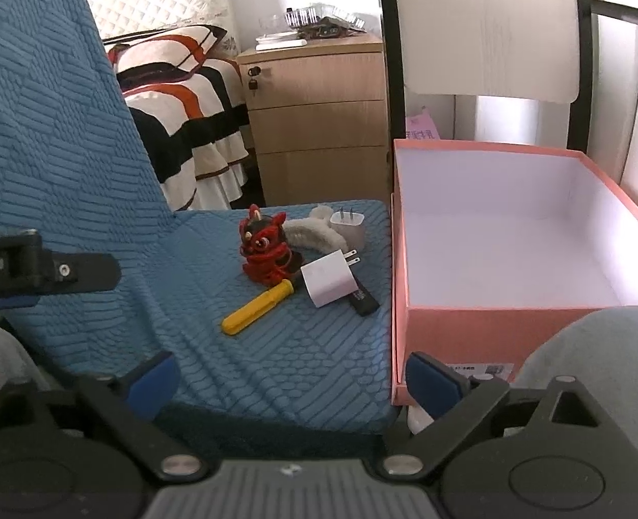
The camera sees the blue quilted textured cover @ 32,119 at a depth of 374mm.
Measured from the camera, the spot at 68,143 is 440mm away.
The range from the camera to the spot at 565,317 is 236mm.
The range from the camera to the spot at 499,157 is 487mm.
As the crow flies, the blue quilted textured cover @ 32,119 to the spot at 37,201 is 116mm.
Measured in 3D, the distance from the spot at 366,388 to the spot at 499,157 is 368mm.
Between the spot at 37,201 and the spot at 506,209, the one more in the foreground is the spot at 37,201.
